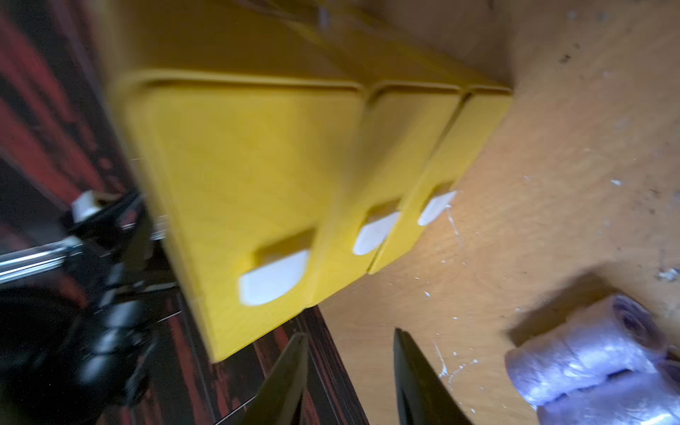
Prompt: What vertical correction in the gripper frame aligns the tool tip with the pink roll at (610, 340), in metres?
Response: down: 0.042 m

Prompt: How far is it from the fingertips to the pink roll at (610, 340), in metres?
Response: about 0.169 m

